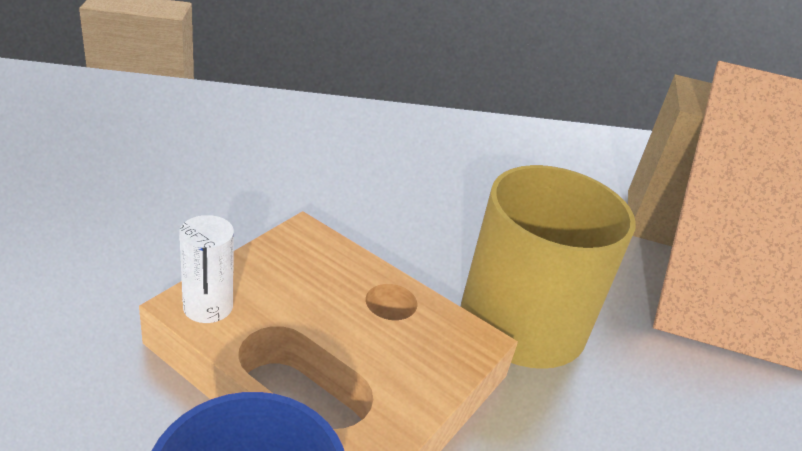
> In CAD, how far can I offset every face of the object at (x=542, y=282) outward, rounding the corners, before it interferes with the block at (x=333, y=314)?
1 centimetre.
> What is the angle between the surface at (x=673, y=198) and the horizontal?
90 deg.
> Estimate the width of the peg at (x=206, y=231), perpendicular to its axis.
3 centimetres.
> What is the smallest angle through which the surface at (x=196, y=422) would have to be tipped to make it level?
83 deg.
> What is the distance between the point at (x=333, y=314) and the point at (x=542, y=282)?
12 centimetres.
